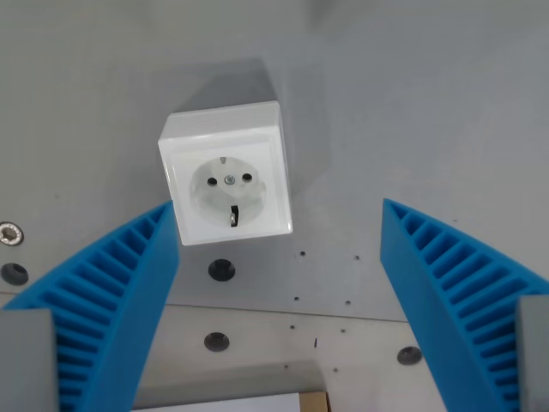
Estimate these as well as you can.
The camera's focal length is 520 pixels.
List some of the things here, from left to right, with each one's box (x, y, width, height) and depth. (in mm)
1. metal screw: [0, 222, 23, 24], 331 mm
2. white power socket: [159, 101, 134, 144], 274 mm

